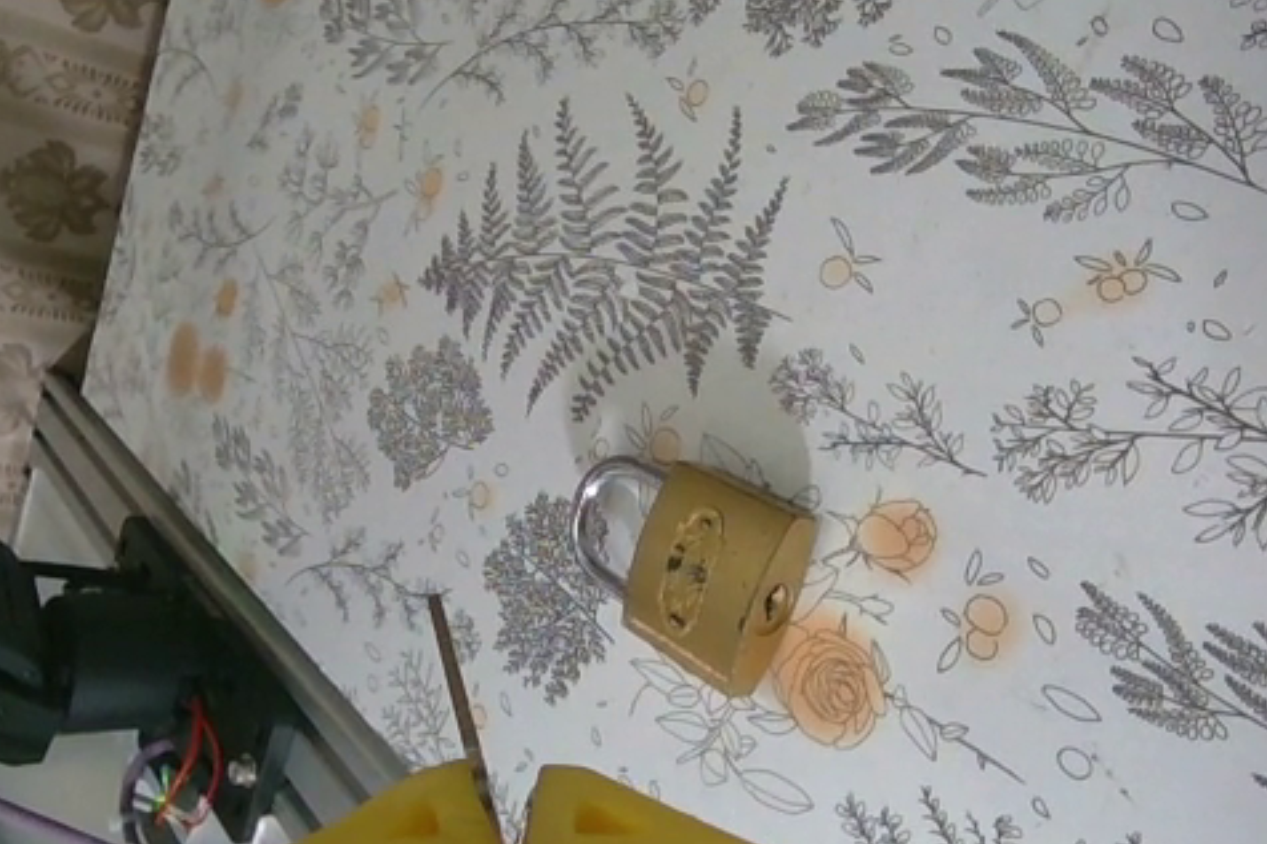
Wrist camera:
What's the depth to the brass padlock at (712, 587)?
Its depth is about 25 centimeters.
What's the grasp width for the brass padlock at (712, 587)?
That'd be about 5 centimeters.
